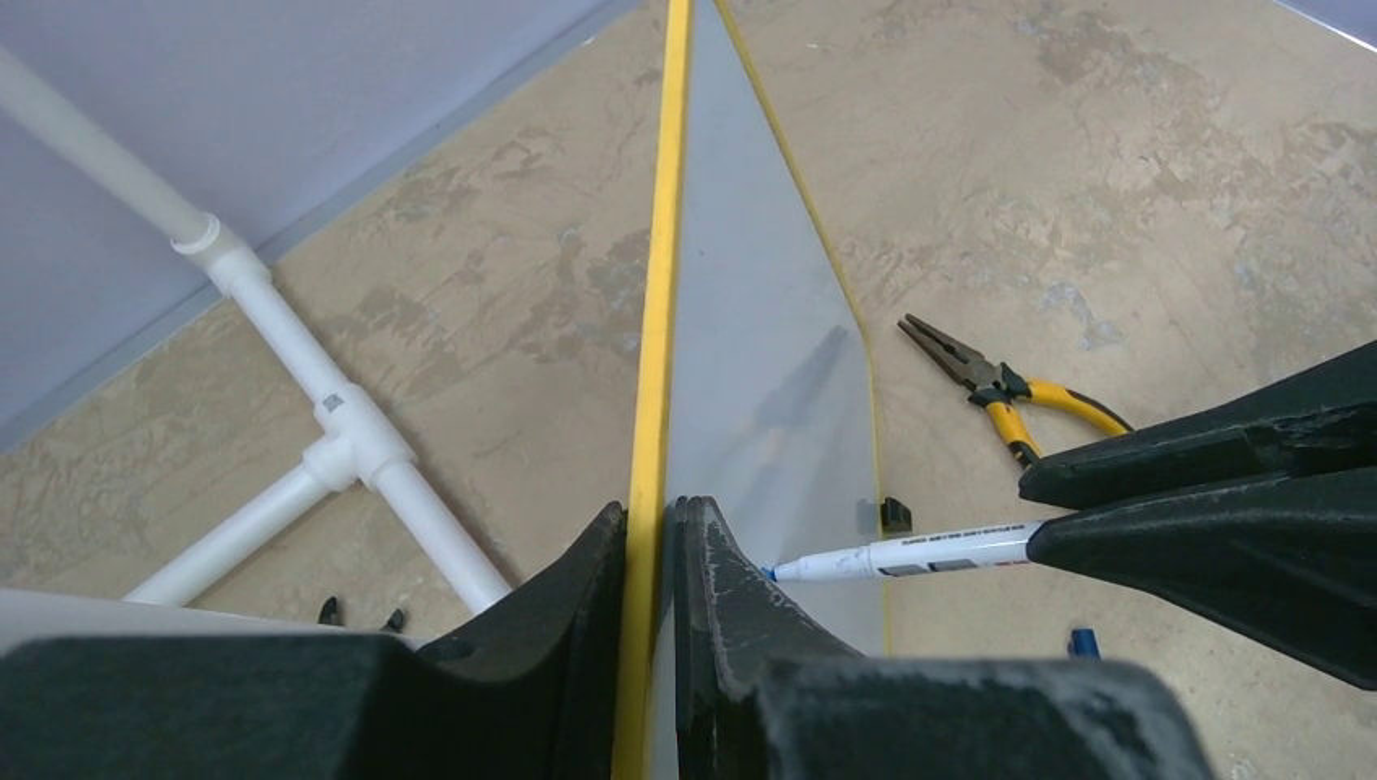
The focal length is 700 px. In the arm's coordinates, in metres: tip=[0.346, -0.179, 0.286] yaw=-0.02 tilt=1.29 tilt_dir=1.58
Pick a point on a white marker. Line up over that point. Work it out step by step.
White marker: at (973, 548)
Where the gripper would land: (661, 510)
Gap right in the picture ≈ 0.071 m
Gap up in the picture ≈ -0.004 m
Picture right, in the arm's axes = (cos(yaw), sin(yaw)) = (cos(-0.02), sin(-0.02)) = (1.000, -0.020)
Picture up, in the arm's axes = (-sin(yaw), cos(yaw)) = (0.020, 1.000)
Move = gap right * picture right + gap up * picture up = 0.071 * (1.000, -0.020) + (-0.004) * (0.020, 1.000) = (0.071, -0.005) m
Target = tip + move = (0.346, -0.179) + (0.071, -0.005) = (0.417, -0.184) m
Length of the move = sqrt(0.071^2 + (-0.005)^2) = 0.071 m
Lined up to begin with (within 0.02 m)? 0.071 >= 0.02, so no
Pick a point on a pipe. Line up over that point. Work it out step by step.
Pipe: at (265, 515)
Where the gripper would land: (661, 510)
Gap right in the picture ≈ -0.267 m
Gap up in the picture ≈ 0.070 m
Picture right, in the arm's axes = (cos(yaw), sin(yaw)) = (cos(-0.02), sin(-0.02)) = (1.000, -0.020)
Picture up, in the arm's axes = (-sin(yaw), cos(yaw)) = (0.020, 1.000)
Move = gap right * picture right + gap up * picture up = -0.267 * (1.000, -0.020) + 0.070 * (0.020, 1.000) = (-0.266, 0.075) m
Target = tip + move = (0.346, -0.179) + (-0.266, 0.075) = (0.080, -0.104) m
Length of the move = sqrt((-0.266)^2 + 0.075^2) = 0.276 m
Lined up to begin with (within 0.02 m)? 0.276 >= 0.02, so no
